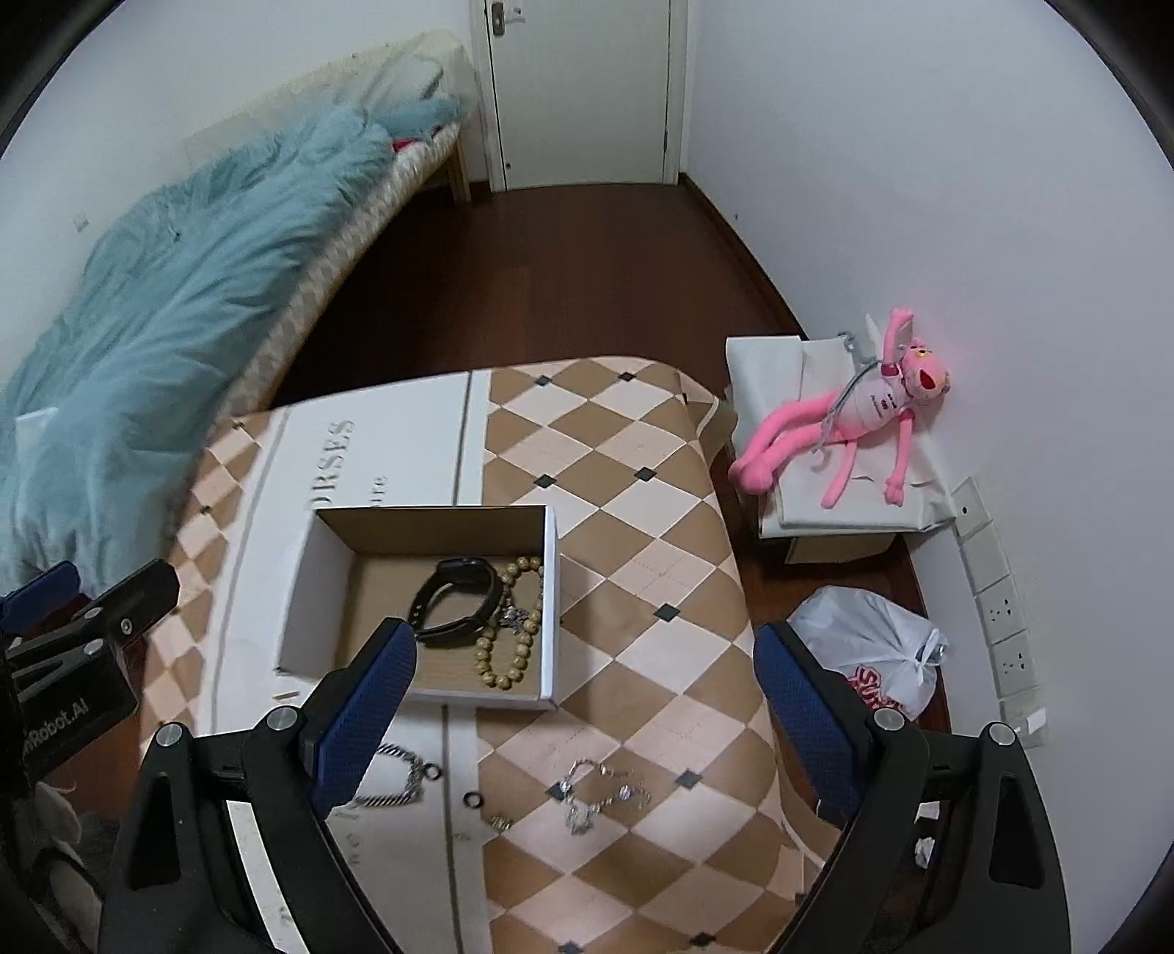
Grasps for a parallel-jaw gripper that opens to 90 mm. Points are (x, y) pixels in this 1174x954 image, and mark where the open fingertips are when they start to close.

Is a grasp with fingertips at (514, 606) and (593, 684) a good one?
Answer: Yes

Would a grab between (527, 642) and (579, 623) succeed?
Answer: Yes

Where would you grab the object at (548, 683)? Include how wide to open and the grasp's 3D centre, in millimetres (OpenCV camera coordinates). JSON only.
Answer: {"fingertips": [[525, 638], [581, 676]], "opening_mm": 41, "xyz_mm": [-18, 93, 255]}

